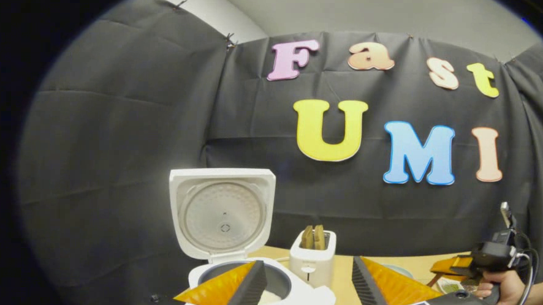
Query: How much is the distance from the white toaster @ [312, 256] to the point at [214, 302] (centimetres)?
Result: 52.7 centimetres.
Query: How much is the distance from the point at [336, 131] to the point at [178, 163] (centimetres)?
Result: 85.2 centimetres.
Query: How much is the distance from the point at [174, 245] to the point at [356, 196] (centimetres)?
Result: 100.8 centimetres.
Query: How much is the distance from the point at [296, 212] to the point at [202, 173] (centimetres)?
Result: 65.3 centimetres.
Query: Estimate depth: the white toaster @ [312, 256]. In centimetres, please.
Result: 50.1 centimetres.
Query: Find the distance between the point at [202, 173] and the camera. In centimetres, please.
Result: 42.5 centimetres.
